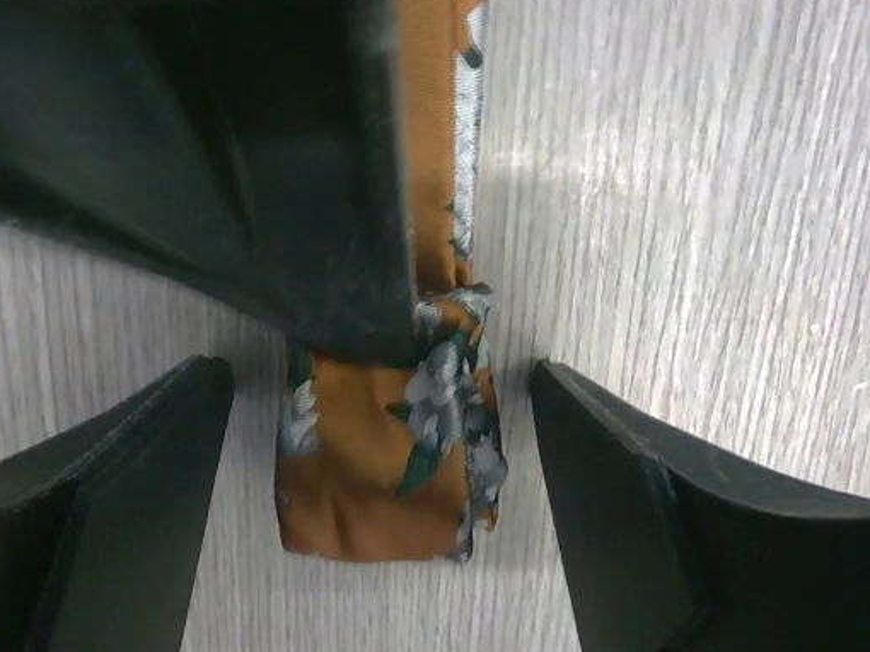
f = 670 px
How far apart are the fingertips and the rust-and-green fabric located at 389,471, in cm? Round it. 3 cm away.
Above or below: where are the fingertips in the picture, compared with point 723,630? In the picture, the fingertips are above point 723,630.
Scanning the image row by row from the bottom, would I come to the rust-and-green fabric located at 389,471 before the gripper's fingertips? Yes.
